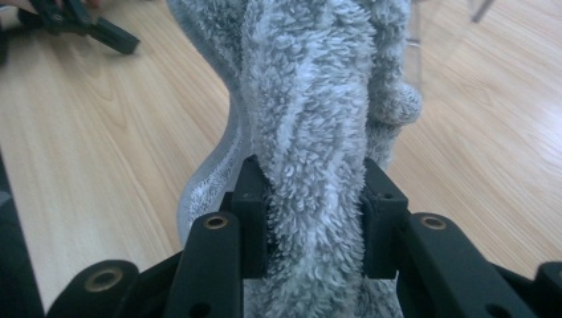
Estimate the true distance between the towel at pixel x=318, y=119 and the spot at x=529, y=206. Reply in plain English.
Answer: 9.2 in
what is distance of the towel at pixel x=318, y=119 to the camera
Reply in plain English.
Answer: I'd say 2.9 in.
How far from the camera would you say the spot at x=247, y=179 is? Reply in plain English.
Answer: That's 3.3 in.
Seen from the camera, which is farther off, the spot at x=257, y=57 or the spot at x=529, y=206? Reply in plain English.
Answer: The spot at x=529, y=206 is further away.
